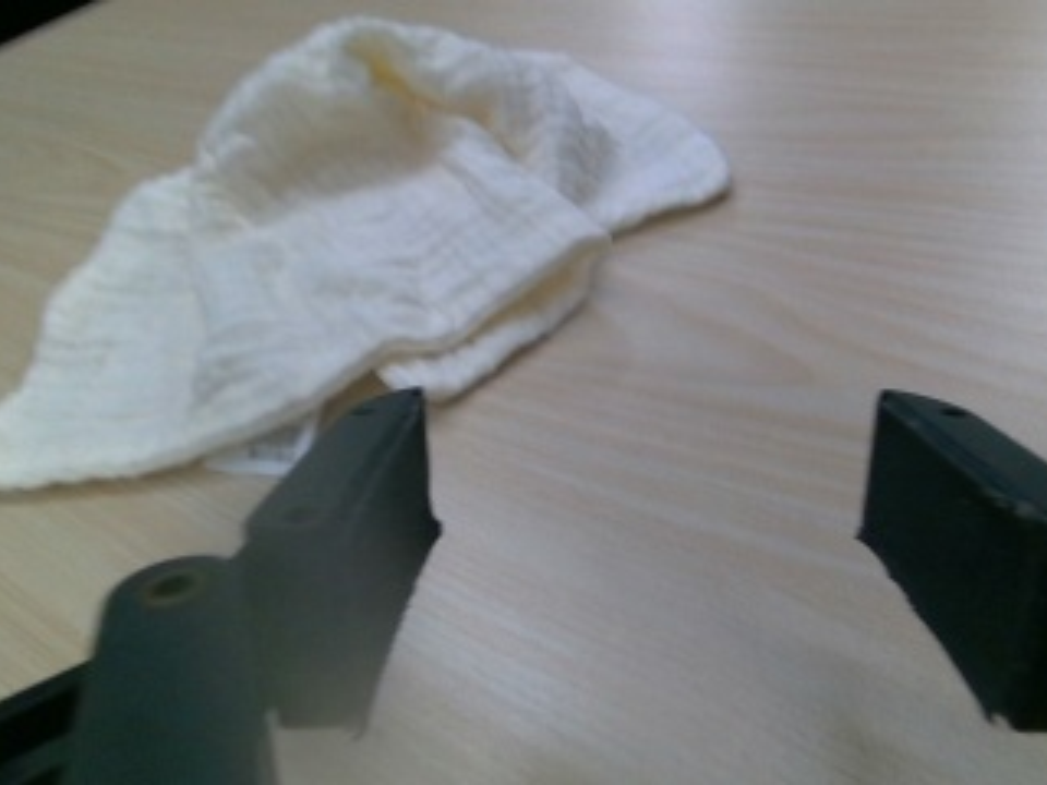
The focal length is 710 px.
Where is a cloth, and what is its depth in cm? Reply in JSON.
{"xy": [348, 246], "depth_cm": 21.9}
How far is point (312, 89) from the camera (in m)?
0.215
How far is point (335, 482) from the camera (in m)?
0.074
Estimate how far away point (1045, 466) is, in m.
0.075
